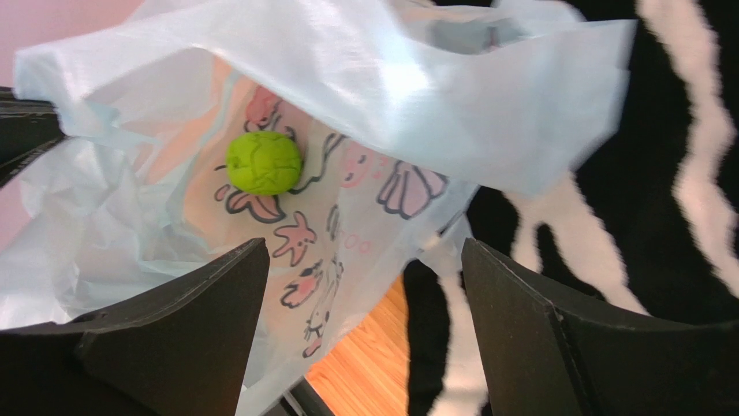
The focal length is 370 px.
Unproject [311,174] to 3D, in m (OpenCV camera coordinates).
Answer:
(-0.054, -0.033, 0.382)

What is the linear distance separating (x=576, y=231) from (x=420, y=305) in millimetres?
118

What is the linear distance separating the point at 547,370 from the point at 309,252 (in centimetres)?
30.7

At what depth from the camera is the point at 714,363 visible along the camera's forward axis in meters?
0.04

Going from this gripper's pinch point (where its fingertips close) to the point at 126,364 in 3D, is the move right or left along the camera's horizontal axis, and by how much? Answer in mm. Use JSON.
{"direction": "left", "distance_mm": 41}

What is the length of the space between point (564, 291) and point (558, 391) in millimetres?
26

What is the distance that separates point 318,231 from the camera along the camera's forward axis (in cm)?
36.9

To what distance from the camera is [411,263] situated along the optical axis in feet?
0.94

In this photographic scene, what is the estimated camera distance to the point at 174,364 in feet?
0.26

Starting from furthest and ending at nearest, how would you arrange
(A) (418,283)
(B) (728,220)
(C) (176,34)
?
(A) (418,283) > (B) (728,220) > (C) (176,34)

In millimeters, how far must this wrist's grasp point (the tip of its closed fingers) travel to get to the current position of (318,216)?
228

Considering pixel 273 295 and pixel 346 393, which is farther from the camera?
pixel 273 295

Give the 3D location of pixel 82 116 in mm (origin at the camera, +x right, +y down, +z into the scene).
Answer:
(-133, -42, 174)

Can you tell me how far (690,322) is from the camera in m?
0.20

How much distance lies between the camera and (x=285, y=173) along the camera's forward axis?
0.36 m

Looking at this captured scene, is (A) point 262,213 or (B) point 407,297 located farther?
(A) point 262,213

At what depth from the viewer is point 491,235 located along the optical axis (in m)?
0.25

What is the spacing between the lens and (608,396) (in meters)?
0.06

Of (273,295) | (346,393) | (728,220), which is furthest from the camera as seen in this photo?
(273,295)

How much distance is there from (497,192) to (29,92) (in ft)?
0.84

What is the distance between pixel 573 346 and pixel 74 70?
0.21 m

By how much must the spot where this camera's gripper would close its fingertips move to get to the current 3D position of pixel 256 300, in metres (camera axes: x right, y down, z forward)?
(-0.039, 0.017, -0.014)

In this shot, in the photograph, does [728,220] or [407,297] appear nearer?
[728,220]

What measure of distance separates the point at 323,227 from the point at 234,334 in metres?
0.25

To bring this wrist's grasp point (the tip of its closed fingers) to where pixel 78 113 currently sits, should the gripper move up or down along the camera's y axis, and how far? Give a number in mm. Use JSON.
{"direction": "up", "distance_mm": 60}

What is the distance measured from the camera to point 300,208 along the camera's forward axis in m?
0.39

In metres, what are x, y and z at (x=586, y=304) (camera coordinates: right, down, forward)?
(0.050, 0.022, 0.083)
